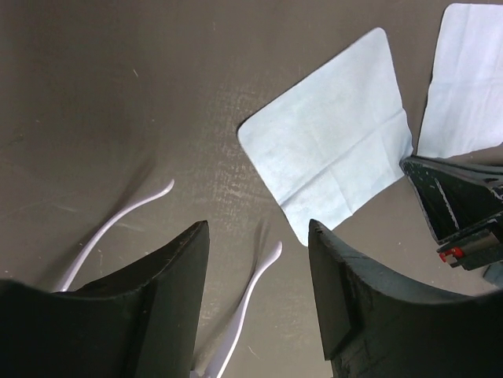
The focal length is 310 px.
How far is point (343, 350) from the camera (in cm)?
8.7
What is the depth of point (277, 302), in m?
0.291
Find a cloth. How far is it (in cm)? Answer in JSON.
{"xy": [325, 146], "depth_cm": 24.7}
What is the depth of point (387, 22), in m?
0.228
